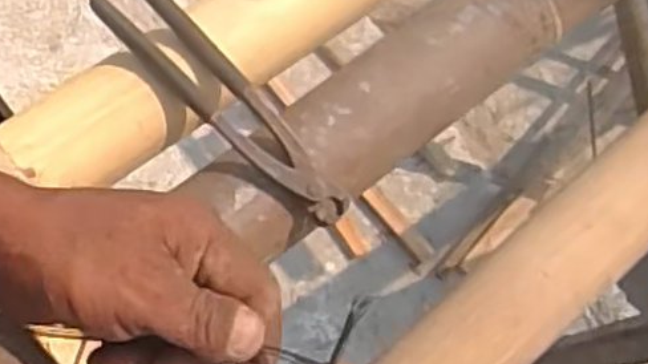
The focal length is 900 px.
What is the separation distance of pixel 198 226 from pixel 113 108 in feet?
0.95

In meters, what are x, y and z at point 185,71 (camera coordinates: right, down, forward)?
(-0.097, -0.077, 0.616)

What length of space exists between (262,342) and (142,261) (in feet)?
0.18

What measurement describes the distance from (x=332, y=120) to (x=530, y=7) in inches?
7.33

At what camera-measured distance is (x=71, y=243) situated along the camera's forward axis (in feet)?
1.04

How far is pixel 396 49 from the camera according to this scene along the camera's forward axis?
68.5 cm

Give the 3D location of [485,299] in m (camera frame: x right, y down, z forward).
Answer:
(0.108, 0.080, 0.653)

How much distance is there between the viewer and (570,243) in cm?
67.7

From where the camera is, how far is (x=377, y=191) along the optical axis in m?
2.68

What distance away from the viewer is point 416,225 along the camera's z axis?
2.68 metres

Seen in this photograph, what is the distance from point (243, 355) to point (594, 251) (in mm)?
407

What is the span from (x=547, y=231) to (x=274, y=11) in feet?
0.83

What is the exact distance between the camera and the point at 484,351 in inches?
25.30

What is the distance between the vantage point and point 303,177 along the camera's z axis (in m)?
0.61

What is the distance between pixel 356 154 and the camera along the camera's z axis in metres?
0.65

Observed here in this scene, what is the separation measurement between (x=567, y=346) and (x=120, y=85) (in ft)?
2.37

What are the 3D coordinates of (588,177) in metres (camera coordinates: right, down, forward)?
(0.190, -0.005, 0.702)

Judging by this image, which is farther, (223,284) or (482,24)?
(482,24)

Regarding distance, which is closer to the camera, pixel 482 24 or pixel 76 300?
pixel 76 300

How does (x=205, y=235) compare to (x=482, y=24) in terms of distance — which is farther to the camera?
(x=482, y=24)

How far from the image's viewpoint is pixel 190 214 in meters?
0.34
